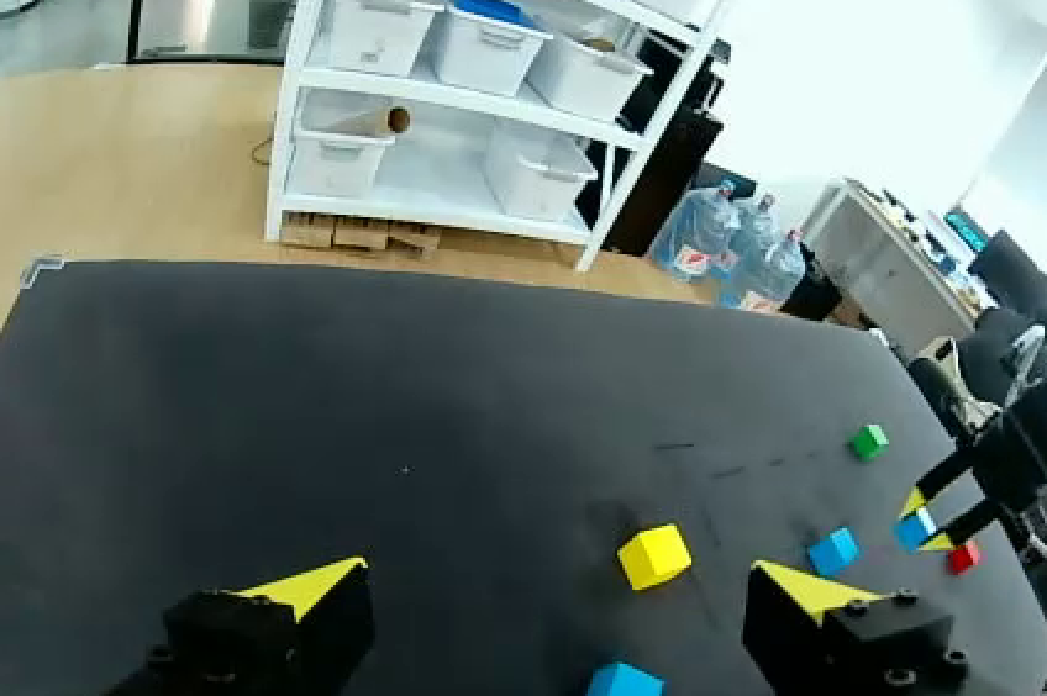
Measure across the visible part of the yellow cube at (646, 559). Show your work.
True size ≈ 4.0 cm
Opposite edges: (624, 571), (682, 542)
Apparent size = √((682 − 624)² + (571 − 542)²) = 65 px
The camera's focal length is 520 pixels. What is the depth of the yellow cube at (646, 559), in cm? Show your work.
Depth = focal length × true size / apparent size = 520 × 4.0 / 65 = 32.0 cm
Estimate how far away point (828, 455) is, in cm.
50.2
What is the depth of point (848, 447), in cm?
52.9
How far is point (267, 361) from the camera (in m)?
0.308
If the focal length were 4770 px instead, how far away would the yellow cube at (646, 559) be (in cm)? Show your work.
Depth = focal length × true size / apparent size = 4770 × 4.0 / 65 = 293.5 cm
